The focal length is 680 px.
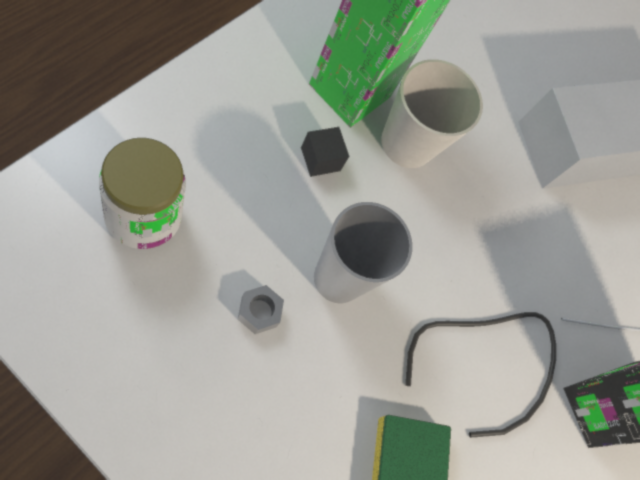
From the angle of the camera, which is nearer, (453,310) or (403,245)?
(403,245)

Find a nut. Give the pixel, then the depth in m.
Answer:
(270, 300), 0.647 m

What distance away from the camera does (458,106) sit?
0.715 metres

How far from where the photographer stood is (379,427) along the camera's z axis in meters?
0.636

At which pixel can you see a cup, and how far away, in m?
(363,250), 0.667 m

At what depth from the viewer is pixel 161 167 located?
1.894 ft

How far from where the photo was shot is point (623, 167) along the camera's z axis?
780mm

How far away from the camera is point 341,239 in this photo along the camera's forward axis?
654 millimetres

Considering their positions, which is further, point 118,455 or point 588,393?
point 588,393

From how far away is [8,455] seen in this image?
1252 mm

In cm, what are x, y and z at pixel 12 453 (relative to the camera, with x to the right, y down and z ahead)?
(-56.8, 39.4, 125.5)

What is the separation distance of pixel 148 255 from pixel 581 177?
1.604ft

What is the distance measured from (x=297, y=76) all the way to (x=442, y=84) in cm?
16.1

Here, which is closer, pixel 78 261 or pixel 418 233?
pixel 78 261

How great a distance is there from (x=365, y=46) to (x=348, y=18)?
30mm

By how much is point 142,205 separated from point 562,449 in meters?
0.472

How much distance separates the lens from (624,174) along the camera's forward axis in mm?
809

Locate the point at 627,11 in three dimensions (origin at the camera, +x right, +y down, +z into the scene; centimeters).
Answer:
(41.6, -30.9, 92.0)

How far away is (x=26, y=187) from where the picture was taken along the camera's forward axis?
25.34 inches
